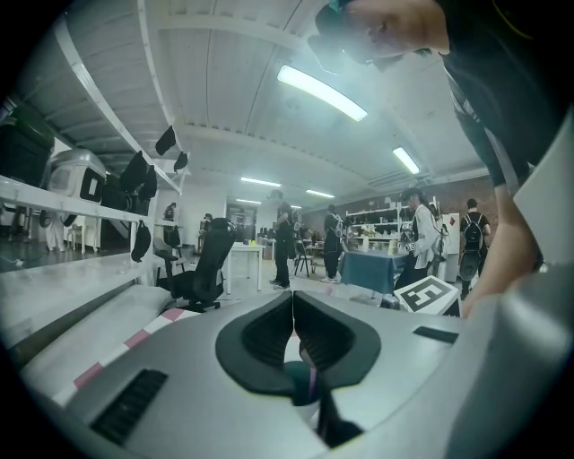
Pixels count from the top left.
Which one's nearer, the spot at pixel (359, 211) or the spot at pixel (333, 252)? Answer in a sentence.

Of the spot at pixel (359, 211) and the spot at pixel (333, 252), the lower depth value goes to the spot at pixel (333, 252).

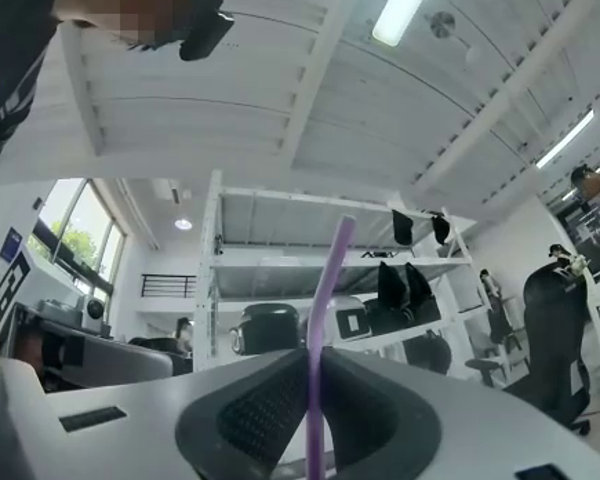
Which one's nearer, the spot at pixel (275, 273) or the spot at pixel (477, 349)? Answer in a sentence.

Of the spot at pixel (275, 273) and the spot at pixel (477, 349), the lower depth value goes to the spot at pixel (275, 273).

